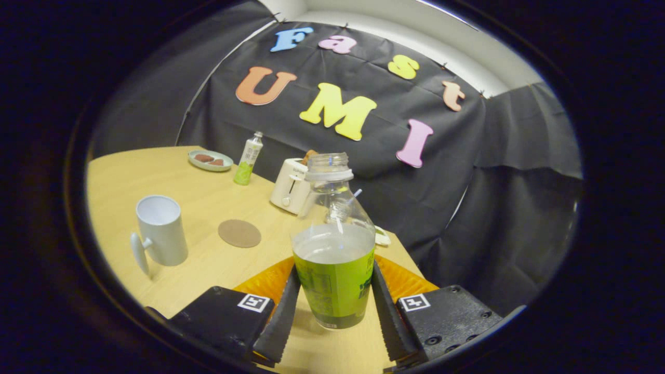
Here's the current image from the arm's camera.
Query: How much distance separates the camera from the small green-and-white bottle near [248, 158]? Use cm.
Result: 52
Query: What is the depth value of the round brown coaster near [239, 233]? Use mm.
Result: 296
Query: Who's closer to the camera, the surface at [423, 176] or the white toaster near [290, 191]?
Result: white toaster near [290, 191]
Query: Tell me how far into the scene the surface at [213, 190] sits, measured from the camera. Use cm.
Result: 41
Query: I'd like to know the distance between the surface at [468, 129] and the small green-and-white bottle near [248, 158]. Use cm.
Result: 117
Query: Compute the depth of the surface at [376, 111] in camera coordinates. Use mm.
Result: 724
